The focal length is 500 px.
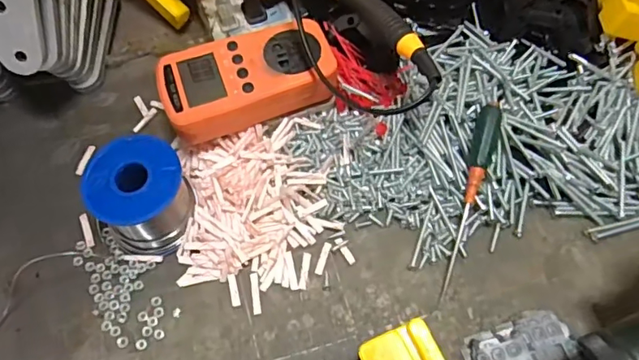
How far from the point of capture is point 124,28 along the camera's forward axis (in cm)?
46.9

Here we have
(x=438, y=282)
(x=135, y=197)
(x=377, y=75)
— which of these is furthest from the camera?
(x=377, y=75)

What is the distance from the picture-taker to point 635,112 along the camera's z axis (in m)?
0.399

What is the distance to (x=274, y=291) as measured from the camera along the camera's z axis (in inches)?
13.96

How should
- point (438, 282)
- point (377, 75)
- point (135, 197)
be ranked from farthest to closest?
1. point (377, 75)
2. point (438, 282)
3. point (135, 197)

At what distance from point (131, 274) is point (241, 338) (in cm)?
9.3

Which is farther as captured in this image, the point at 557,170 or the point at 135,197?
the point at 557,170

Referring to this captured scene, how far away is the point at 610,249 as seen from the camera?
1.210ft

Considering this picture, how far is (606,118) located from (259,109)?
265 mm

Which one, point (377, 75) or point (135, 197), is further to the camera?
point (377, 75)

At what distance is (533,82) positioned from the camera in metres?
0.408

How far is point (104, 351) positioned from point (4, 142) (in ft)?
0.683

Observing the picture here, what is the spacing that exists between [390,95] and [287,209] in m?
0.120

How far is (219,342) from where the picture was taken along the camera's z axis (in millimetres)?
340

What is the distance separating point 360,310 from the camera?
35.0 centimetres

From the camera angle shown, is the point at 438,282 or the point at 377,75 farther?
the point at 377,75

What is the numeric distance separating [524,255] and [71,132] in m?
0.374

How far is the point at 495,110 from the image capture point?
36.9 centimetres

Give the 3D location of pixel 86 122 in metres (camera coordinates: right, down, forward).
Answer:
(-0.203, -0.050, 0.423)

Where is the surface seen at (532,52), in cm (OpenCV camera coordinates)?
(17.4, -10.5, 42.2)

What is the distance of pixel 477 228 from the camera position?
0.375 metres

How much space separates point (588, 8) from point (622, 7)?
0.028m

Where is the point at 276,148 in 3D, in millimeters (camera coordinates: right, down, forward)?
(-33, -24, 377)
